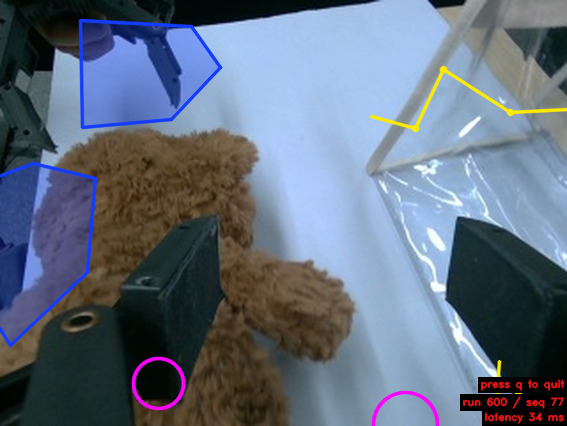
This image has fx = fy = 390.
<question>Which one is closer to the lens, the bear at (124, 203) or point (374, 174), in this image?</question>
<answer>the bear at (124, 203)</answer>
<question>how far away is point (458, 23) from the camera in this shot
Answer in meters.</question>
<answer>around 0.24 m</answer>
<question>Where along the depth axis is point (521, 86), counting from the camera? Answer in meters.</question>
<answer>around 0.44 m</answer>
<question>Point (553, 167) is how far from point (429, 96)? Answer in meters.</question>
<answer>around 0.15 m</answer>
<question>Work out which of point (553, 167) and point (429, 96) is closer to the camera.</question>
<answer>point (553, 167)</answer>
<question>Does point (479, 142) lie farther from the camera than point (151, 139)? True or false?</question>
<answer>true</answer>
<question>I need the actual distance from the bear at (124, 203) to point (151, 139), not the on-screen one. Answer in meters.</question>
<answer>around 0.05 m</answer>
